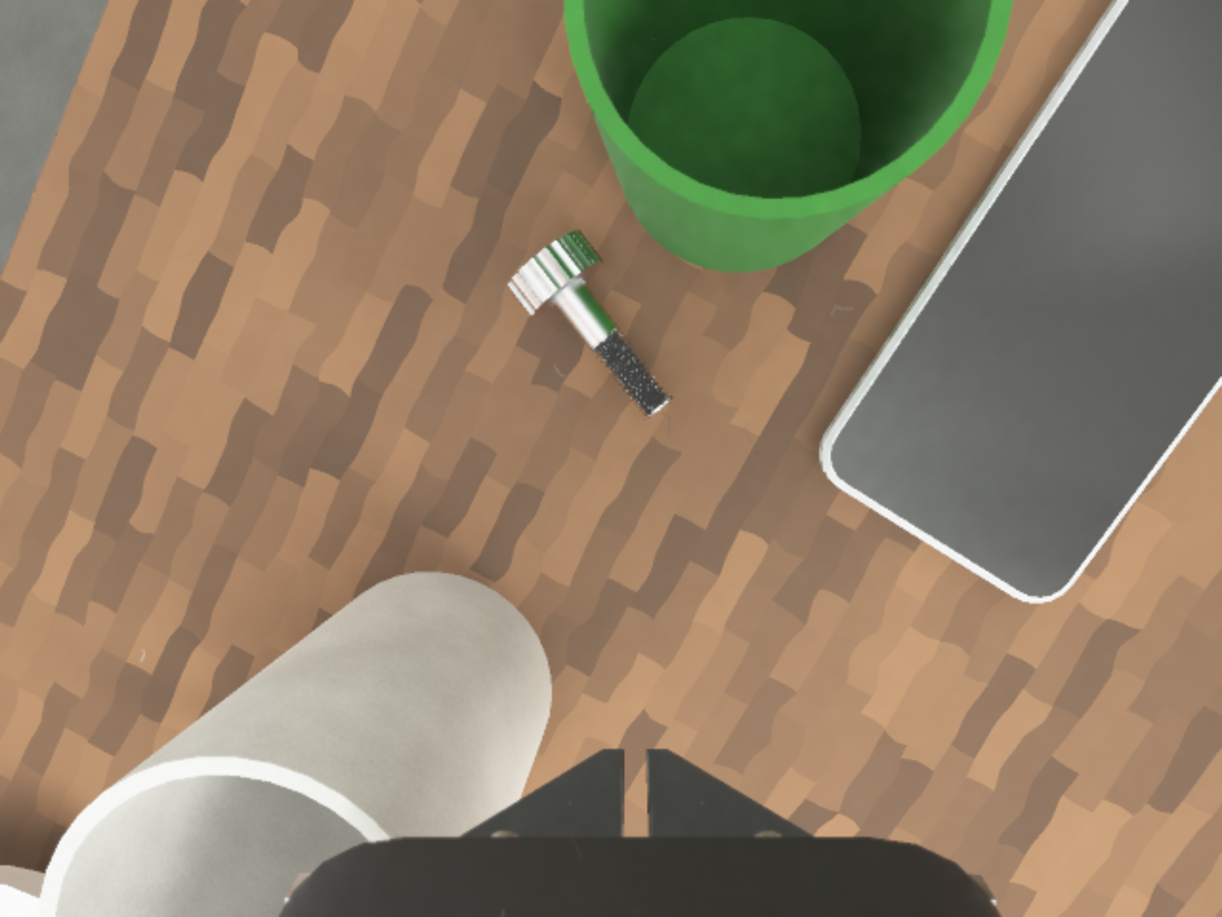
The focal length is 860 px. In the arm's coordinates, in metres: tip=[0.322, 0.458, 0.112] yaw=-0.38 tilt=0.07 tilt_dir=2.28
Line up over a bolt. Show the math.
Bolt: at (569, 291)
Where the gripper would land: (652, 615)
Offset right in the image ≈ -0.019 m
Offset up in the image ≈ 0.090 m
Image right, in the arm's axes = (cos(yaw), sin(yaw)) = (cos(-0.38), sin(-0.38)) = (0.929, -0.371)
Image up, in the arm's axes = (-sin(yaw), cos(yaw)) = (0.371, 0.929)
Move = offset right · image right + offset up · image up = -0.019 · (0.929, -0.371) + 0.090 · (0.371, 0.929) = (0.016, 0.091) m
Goal = tip + move = (0.322, 0.458) + (0.016, 0.091) = (0.338, 0.549) m
Distance to move = √(0.016² + 0.091²) = 0.092 m
Lined up to begin with (within 0.02 m)? 0.092 ≥ 0.02, so no
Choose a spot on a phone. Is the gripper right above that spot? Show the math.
Phone: at (1060, 318)
Where the gripper would land: (652, 615)
Offset right in the image ≈ 0.105 m
Offset up in the image ≈ 0.082 m
Image right, in the arm's axes = (cos(yaw), sin(yaw)) = (cos(-0.38), sin(-0.38)) = (0.929, -0.371)
Image up, in the arm's axes = (-sin(yaw), cos(yaw)) = (0.371, 0.929)
Move = offset right · image right + offset up · image up = 0.105 · (0.929, -0.371) + 0.082 · (0.371, 0.929) = (0.128, 0.037) m
Goal = tip + move = (0.322, 0.458) + (0.128, 0.037) = (0.450, 0.495) m
Distance to move = √(0.128² + 0.037²) = 0.133 m
Lined up (within 0.02 m)? 0.133 ≥ 0.02, so no
